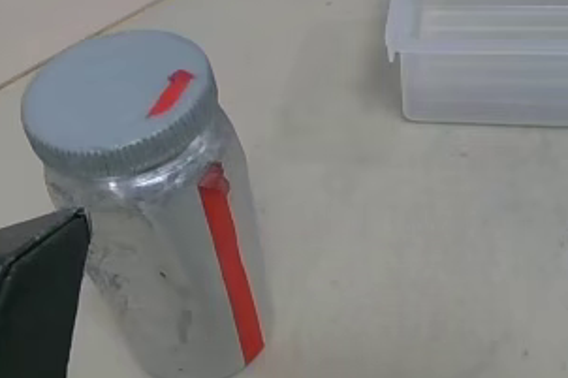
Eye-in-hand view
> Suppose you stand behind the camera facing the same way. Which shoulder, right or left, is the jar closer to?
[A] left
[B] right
[A] left
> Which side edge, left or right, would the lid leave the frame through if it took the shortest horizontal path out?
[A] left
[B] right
[A] left
